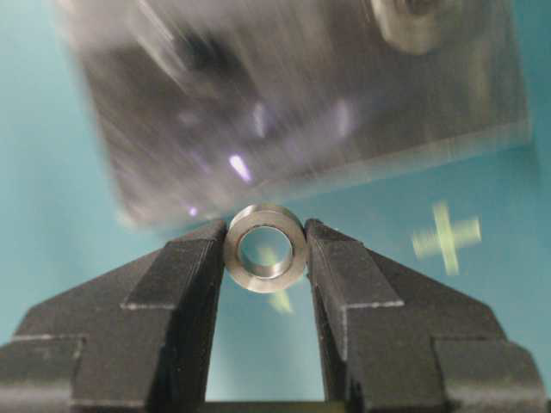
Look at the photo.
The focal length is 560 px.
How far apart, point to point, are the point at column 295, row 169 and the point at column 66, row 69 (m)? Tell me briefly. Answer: Approximately 0.10 metres.
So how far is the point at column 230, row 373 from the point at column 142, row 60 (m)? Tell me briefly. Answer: Somewhere around 0.14 metres.
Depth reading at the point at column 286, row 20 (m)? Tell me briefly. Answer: Somewhere near 0.20 metres.
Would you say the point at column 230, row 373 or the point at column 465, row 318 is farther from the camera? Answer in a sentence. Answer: The farther one is the point at column 230, row 373.
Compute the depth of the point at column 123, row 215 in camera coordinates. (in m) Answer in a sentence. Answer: The point at column 123, row 215 sits about 0.24 metres away.
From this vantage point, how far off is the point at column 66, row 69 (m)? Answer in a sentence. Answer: It's 0.23 metres away.
